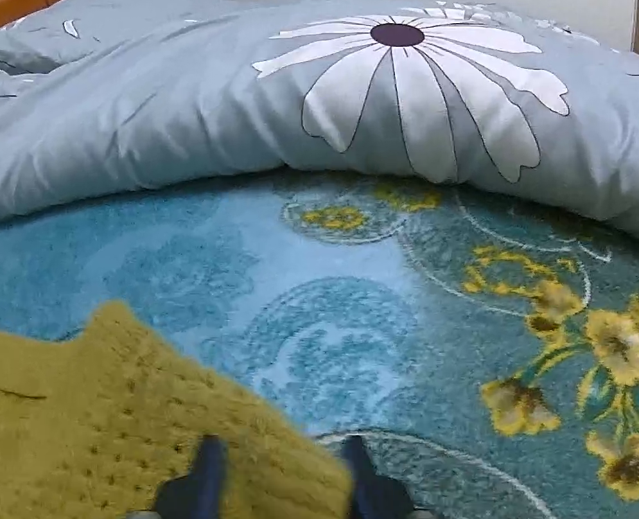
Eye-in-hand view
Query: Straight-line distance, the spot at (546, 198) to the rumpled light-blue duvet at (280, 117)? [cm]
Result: Approx. 15 cm
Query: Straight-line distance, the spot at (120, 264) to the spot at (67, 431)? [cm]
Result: Approx. 11 cm
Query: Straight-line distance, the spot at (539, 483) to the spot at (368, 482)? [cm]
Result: Approx. 7 cm
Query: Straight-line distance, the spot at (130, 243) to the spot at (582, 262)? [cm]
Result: Approx. 26 cm
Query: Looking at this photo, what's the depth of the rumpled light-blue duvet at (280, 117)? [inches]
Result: Approx. 8 in
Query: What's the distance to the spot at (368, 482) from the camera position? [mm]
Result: Approx. 88 mm
